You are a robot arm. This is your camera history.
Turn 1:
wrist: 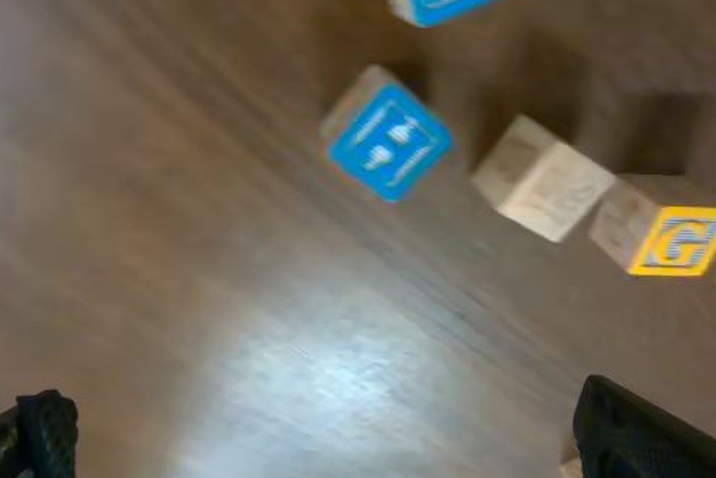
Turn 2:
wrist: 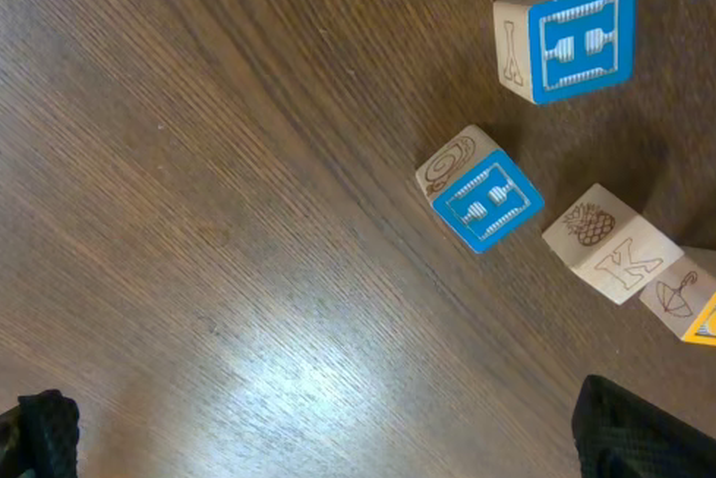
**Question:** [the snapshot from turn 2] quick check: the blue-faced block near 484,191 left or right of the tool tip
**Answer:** right

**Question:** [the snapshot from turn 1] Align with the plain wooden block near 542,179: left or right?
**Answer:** right

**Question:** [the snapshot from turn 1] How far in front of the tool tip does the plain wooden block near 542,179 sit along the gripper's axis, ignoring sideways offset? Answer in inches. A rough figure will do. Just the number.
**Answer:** 3

